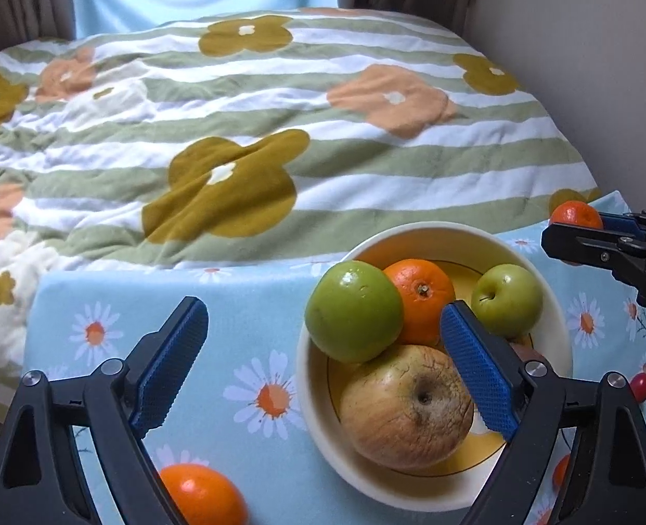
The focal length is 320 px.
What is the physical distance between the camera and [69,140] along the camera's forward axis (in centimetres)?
51.8

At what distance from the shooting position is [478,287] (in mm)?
206

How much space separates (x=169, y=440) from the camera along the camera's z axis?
6.93 inches

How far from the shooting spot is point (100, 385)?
0.065 meters

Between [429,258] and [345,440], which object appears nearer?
[345,440]

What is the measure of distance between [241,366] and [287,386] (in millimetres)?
34

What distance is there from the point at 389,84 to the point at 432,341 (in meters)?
0.648

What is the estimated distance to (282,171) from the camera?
48.5 cm

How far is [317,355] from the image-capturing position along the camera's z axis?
0.619 feet

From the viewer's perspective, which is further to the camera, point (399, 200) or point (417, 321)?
point (399, 200)

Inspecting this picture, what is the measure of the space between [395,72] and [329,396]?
2.423 ft

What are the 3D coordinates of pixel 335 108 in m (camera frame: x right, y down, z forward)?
(0.026, -0.310, 0.595)

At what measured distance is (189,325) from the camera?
104 millimetres

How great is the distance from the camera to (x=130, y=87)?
0.580 metres

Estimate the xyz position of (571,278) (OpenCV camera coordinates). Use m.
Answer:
(0.249, 0.027, 0.251)

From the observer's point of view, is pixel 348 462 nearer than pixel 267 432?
Yes

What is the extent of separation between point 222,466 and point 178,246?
33.5 centimetres

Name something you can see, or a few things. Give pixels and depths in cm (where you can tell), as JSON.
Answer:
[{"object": "loose orange", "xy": [206, 502]}, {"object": "floral striped duvet", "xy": [245, 146], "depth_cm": 53.7}, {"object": "daisy-print cloth", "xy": [245, 307], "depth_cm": 22.5}]
